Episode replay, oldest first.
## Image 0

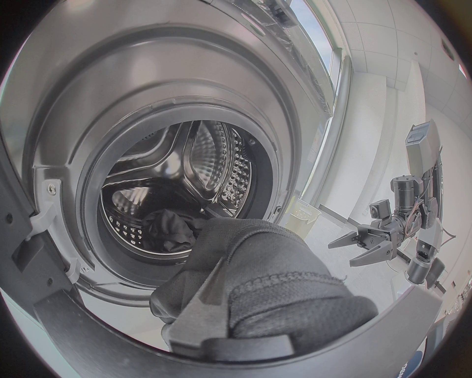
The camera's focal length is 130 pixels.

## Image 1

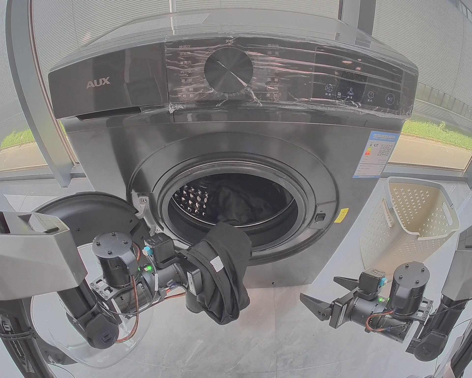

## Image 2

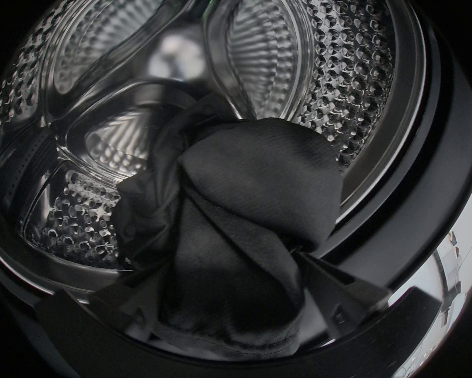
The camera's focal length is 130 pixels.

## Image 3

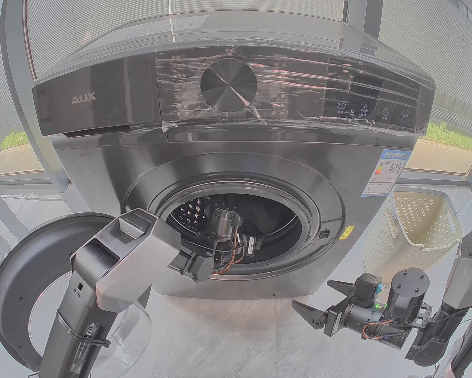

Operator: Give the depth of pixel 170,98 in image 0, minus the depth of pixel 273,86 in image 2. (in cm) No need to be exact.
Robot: -11
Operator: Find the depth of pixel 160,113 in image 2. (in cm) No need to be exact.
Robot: 16
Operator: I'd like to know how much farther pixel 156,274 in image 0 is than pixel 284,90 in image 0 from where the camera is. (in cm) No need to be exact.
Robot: 4
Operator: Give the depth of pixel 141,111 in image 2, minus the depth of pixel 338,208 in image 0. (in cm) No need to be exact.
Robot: -169
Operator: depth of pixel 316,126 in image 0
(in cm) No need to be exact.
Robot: 25
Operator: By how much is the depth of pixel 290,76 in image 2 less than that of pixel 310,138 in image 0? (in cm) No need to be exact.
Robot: 6
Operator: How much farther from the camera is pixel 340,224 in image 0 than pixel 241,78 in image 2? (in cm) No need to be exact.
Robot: 157
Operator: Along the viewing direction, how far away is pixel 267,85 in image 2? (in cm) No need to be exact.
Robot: 19
